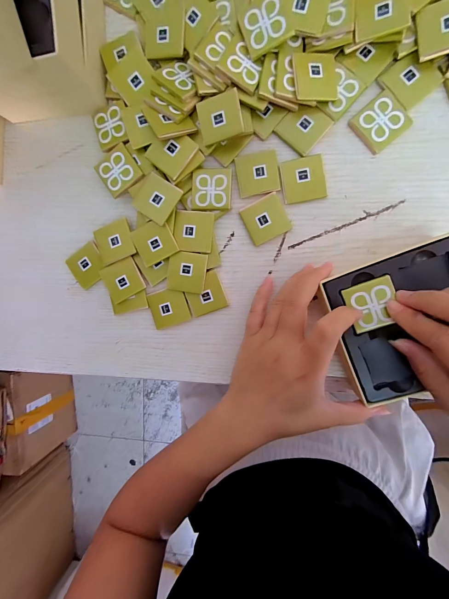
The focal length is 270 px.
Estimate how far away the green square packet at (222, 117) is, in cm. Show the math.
Opposite edges: (214, 96), (226, 139)
Actual size ≈ 3.8 cm
Size in the image = √((226 − 214)² + (139 − 96)²) = 45 px
Distance = focal length × actual size / size in the image = 270 × 3.8 / 45 = 22.8 cm
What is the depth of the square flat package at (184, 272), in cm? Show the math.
Opposite edges: (189, 252), (184, 292)
Actual size ≈ 3.8 cm
Size in the image = √((189 − 184)² + (292 − 252)²) = 40 px
Distance = focal length × actual size / size in the image = 270 × 3.8 / 40 = 25.6 cm
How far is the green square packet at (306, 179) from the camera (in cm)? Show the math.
Opposite edges: (299, 157), (307, 202)
Actual size ≈ 3.9 cm
Size in the image = √((307 − 299)² + (202 − 157)²) = 46 px
Distance = focal length × actual size / size in the image = 270 × 3.9 / 46 = 22.9 cm
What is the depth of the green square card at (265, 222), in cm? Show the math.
Opposite edges: (245, 228), (285, 210)
Actual size ≈ 3.9 cm
Size in the image = √((285 − 245)² + (228 − 210)²) = 44 px
Distance = focal length × actual size / size in the image = 270 × 3.9 / 44 = 23.9 cm
